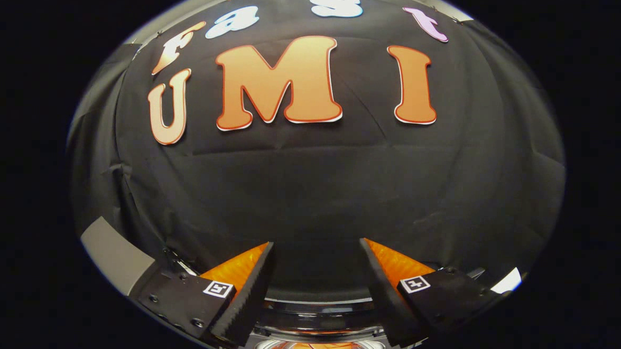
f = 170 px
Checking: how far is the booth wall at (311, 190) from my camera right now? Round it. 49 cm
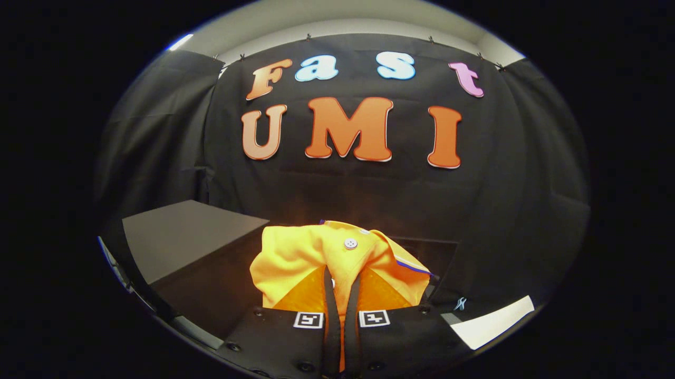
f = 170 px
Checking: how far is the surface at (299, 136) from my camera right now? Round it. 75 cm
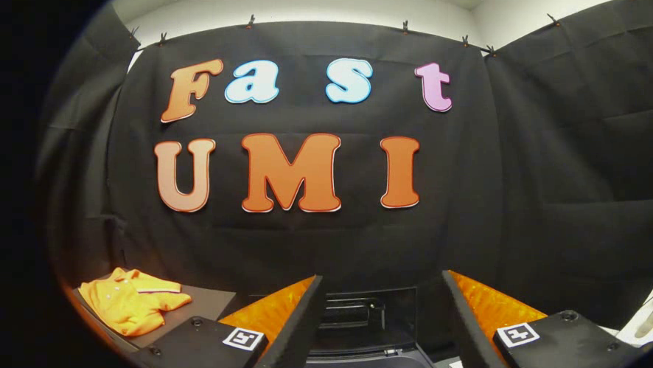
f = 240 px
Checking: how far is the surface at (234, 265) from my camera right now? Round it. 93 cm
